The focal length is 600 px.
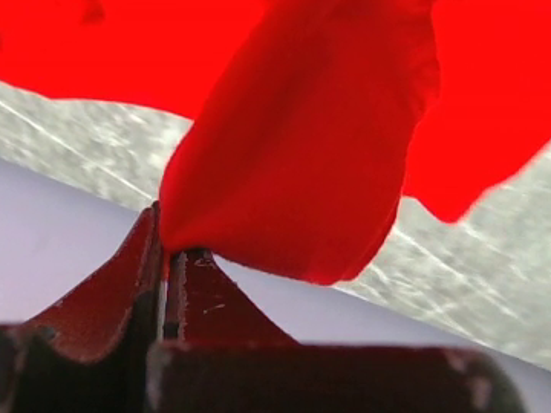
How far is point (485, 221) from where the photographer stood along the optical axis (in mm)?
346

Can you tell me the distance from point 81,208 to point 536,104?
35.6 cm

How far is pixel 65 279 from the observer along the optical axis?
45.6cm

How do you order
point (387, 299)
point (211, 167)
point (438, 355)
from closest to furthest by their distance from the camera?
point (438, 355) → point (211, 167) → point (387, 299)

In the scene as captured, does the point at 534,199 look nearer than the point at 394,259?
Yes

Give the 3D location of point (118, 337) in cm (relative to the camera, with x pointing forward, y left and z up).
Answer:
(7.1, 1.9, -1.6)

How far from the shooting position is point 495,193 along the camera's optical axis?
32.2cm

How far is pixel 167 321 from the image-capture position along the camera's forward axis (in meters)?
0.086

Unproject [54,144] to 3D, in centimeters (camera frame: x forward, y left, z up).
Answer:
(38.9, 14.9, 4.2)

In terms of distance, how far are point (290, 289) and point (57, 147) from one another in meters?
0.223

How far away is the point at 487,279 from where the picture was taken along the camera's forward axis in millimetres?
399

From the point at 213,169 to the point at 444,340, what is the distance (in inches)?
16.15

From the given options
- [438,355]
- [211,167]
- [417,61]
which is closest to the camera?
[438,355]

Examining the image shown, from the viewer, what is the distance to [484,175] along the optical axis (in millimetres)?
289

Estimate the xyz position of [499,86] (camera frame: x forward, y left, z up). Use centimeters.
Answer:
(23.9, -8.6, 4.7)

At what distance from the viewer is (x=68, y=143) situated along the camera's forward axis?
0.383 m

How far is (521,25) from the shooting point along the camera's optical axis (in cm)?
21.7

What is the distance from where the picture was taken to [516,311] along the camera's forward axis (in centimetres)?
42.5

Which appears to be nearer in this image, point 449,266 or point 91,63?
point 91,63

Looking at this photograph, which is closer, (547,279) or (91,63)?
(91,63)

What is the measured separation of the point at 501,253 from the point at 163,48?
22.9cm

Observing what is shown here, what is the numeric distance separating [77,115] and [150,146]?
0.161 feet

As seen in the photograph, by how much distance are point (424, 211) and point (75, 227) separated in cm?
27.6
